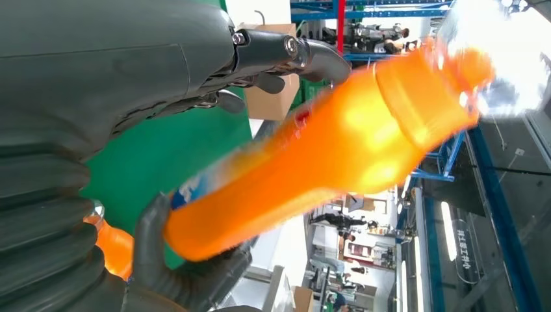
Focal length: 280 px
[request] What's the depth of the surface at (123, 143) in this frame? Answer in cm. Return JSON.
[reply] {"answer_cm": 41.1}
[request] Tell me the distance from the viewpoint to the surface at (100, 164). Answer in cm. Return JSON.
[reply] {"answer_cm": 37.4}
